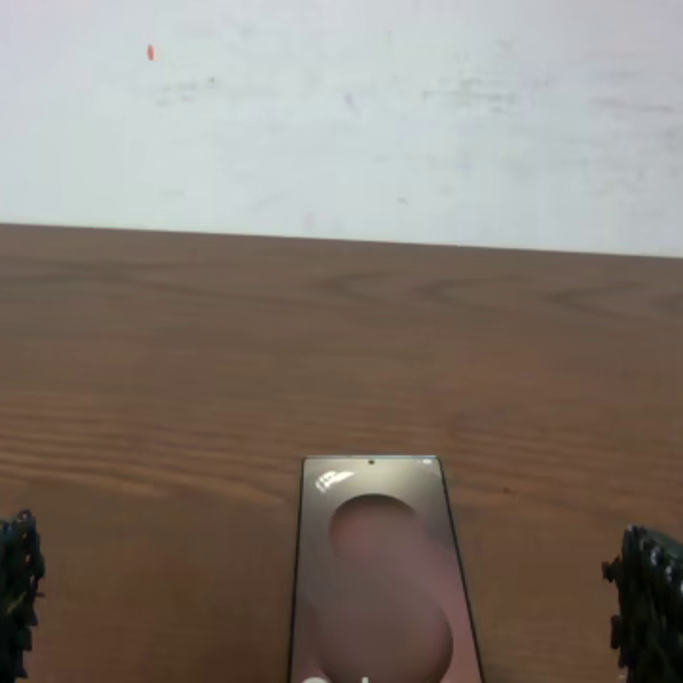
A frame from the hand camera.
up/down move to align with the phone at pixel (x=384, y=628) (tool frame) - Down by 15.4 cm.
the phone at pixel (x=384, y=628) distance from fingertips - 19.1 cm.
